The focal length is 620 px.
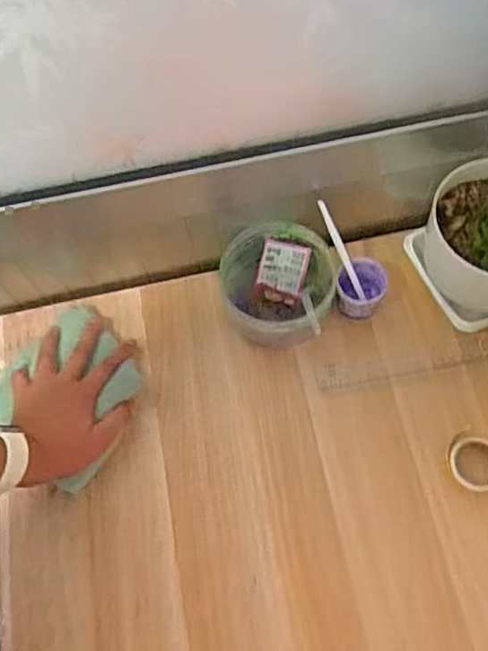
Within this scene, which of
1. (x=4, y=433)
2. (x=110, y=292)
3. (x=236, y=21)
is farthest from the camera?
(x=110, y=292)

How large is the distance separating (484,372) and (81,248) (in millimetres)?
428

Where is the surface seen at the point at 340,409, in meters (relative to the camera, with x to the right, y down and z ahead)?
(0.098, 0.085, 0.632)

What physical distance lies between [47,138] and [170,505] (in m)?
0.347

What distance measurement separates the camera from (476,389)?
2.048 feet

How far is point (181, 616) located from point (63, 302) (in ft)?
1.122

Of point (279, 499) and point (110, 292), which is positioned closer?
point (279, 499)

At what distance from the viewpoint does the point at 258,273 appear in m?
0.672

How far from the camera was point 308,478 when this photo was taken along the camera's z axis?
61.1 centimetres

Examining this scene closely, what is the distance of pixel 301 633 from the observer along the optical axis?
563mm

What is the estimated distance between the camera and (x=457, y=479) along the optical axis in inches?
23.23

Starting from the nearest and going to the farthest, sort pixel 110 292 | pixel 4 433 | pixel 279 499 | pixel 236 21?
pixel 236 21 < pixel 4 433 < pixel 279 499 < pixel 110 292

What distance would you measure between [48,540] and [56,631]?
0.077m

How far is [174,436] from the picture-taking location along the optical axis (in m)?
0.623

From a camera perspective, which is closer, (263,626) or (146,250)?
(263,626)

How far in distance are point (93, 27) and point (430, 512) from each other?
0.496 metres

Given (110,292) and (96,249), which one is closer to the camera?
(96,249)

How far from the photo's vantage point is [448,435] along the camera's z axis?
603mm

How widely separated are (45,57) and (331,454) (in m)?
0.429

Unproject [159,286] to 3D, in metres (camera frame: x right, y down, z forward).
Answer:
(-0.095, -0.044, 0.703)

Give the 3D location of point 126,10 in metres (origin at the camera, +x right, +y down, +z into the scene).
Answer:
(-0.077, -0.206, 0.398)

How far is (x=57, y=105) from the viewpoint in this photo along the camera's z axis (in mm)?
445

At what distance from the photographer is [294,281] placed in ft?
2.211
